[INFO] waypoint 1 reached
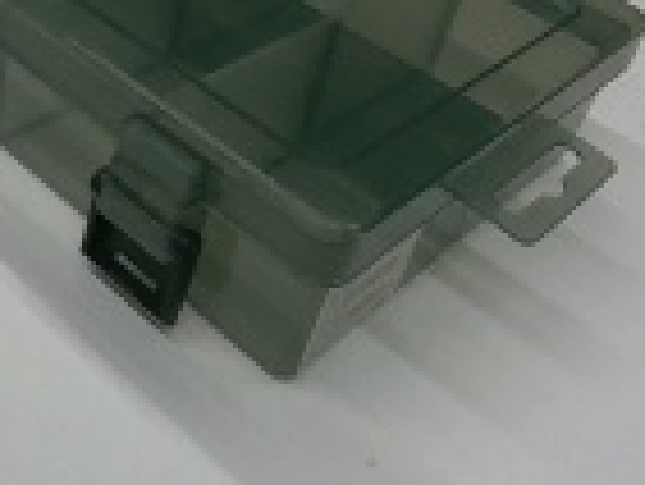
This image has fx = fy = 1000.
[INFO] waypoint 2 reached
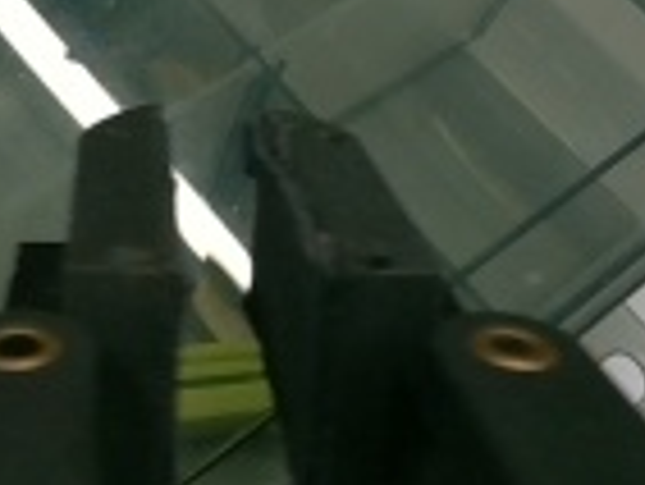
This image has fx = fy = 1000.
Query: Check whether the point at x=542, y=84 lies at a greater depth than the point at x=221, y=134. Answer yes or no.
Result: yes
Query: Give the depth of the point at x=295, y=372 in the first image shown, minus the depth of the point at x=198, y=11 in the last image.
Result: 77 mm
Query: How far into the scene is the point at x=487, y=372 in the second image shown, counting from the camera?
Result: 72 mm
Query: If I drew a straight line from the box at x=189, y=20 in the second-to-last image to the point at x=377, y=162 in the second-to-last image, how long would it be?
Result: 96 mm
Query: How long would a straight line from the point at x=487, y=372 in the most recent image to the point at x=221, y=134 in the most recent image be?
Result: 64 mm
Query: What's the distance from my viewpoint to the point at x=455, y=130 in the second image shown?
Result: 189 mm
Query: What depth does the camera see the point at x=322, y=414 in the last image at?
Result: 80 mm
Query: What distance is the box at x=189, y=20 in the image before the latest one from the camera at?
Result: 268 mm
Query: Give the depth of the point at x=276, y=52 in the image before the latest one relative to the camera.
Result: 226 mm
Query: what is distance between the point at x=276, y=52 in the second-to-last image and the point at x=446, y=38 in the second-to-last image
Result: 89 mm
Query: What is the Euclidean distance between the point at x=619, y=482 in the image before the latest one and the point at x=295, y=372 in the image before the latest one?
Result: 67 mm
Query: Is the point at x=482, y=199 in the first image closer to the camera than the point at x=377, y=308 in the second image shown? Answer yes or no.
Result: no
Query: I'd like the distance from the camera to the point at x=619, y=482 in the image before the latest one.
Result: 216 mm
